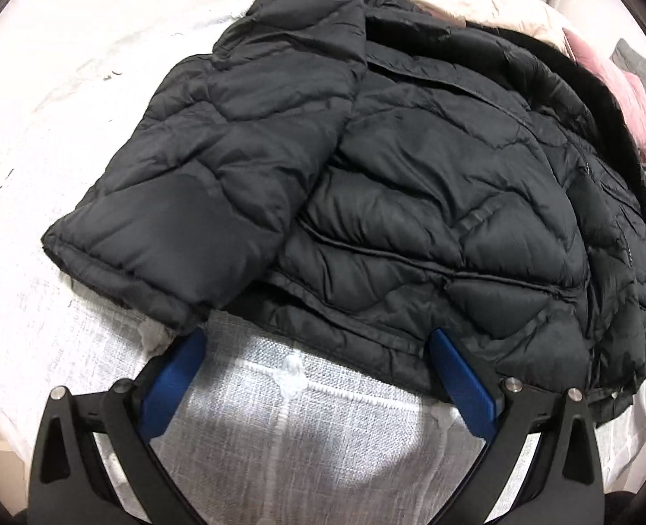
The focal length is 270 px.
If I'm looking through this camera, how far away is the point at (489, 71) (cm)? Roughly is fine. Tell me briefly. 18 cm from the camera.
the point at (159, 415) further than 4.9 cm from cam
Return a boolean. True
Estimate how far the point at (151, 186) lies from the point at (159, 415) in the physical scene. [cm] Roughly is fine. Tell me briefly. ~8 cm
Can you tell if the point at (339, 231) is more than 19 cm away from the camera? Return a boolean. False
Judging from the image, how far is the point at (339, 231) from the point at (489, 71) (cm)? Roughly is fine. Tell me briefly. It comes to 26 cm.
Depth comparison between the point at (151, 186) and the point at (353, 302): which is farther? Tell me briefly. The point at (353, 302) is the more distant one.
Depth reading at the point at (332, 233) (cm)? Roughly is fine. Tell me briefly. The camera is 11 cm from the point at (332, 233).
